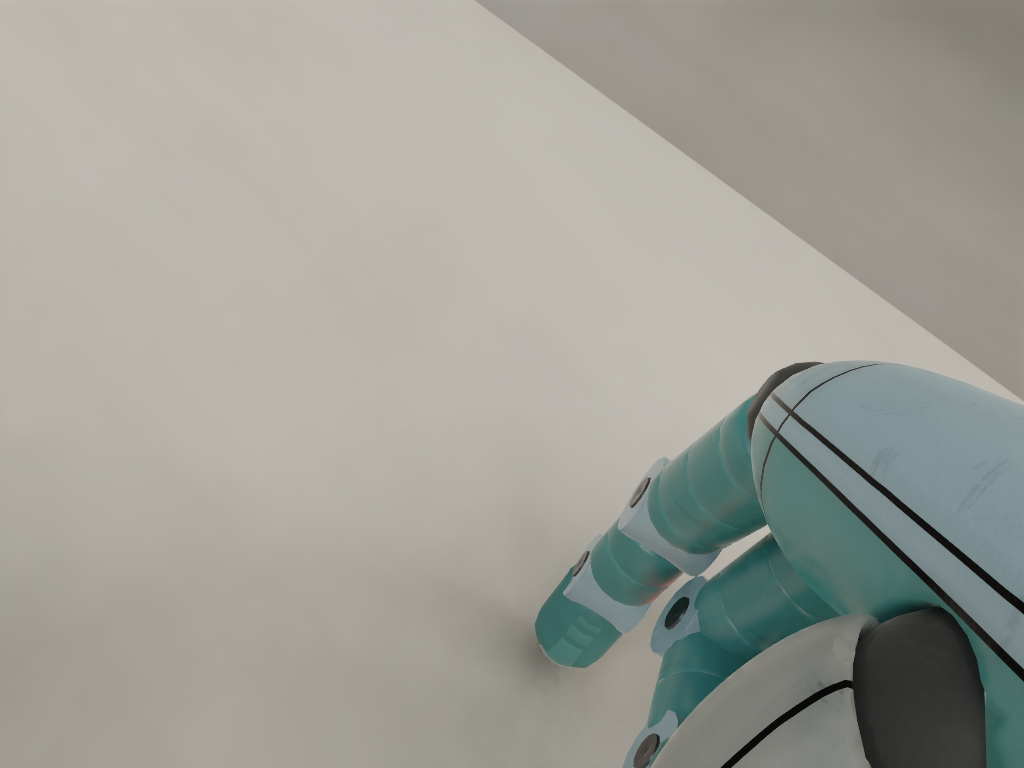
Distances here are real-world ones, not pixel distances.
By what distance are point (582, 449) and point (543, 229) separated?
0.121 metres

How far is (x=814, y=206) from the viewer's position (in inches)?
52.32

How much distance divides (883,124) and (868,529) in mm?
1292

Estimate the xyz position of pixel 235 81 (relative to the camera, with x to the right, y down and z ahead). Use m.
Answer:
(-0.102, -0.111, 0.335)

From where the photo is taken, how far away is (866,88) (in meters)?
1.225

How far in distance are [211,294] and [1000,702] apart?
0.749 ft

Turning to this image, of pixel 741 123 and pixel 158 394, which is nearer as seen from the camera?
pixel 158 394

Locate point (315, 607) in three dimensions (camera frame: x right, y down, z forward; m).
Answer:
(-0.045, 0.051, 0.209)

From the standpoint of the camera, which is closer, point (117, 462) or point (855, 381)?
point (855, 381)

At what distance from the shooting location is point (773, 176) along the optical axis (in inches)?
52.04

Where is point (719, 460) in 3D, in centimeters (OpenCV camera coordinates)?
(3.6, 1.3, 15.8)

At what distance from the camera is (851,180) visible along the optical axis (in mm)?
1295

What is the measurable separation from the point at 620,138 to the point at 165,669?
388mm

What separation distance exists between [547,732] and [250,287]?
0.149 meters

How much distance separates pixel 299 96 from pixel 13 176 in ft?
0.423

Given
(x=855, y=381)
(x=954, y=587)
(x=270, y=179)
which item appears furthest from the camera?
(x=270, y=179)

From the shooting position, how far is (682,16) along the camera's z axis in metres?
1.239

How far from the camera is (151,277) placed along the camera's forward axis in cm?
25.0

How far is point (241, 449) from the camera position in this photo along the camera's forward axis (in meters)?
0.228

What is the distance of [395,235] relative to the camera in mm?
324

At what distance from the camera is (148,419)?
219 mm

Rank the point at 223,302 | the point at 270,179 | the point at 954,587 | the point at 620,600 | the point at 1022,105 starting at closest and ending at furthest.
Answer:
the point at 954,587 → the point at 620,600 → the point at 223,302 → the point at 270,179 → the point at 1022,105
